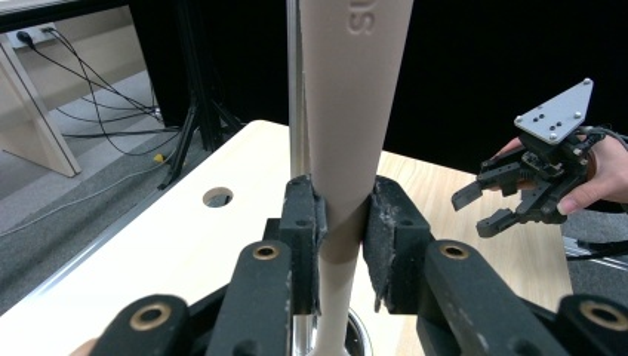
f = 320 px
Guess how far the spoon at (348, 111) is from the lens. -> I'd estimate 7.2 centimeters.
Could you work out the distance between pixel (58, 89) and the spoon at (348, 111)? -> 172.9 centimeters or so.
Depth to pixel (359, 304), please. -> Estimated at 39.2 centimeters.
